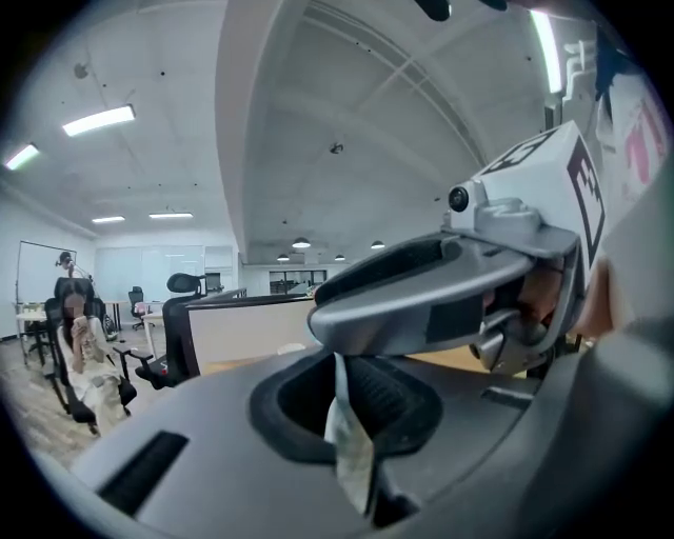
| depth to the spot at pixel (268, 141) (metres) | 2.25 |
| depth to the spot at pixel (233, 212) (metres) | 2.02 |
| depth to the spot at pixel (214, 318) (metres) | 0.54 |
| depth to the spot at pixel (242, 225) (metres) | 2.57 |
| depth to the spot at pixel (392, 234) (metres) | 6.79 |
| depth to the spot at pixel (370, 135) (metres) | 2.33 |
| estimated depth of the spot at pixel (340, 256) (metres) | 7.57 |
